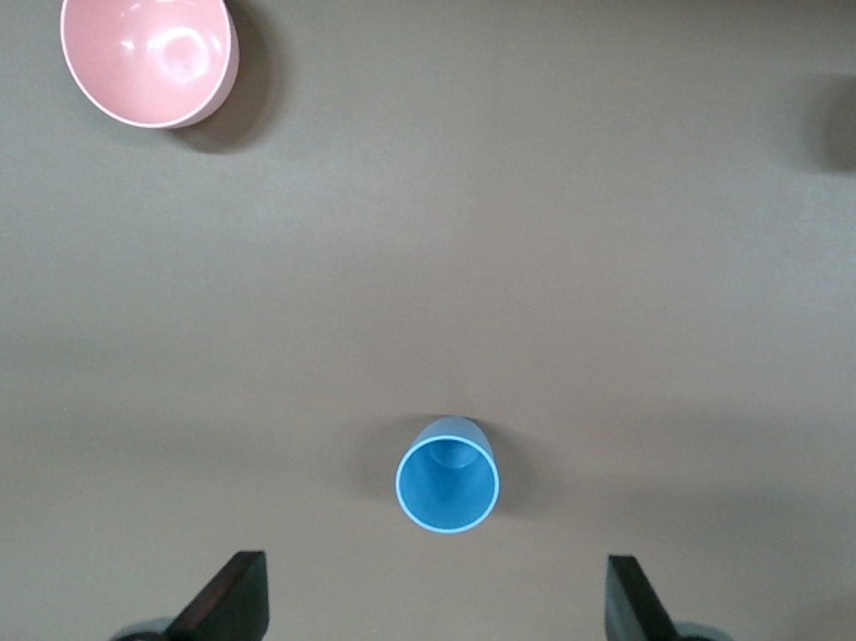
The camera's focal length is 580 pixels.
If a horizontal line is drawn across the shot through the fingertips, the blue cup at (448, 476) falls above it.
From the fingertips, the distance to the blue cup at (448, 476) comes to 36.5 centimetres.
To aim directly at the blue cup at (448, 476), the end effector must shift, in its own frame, down.
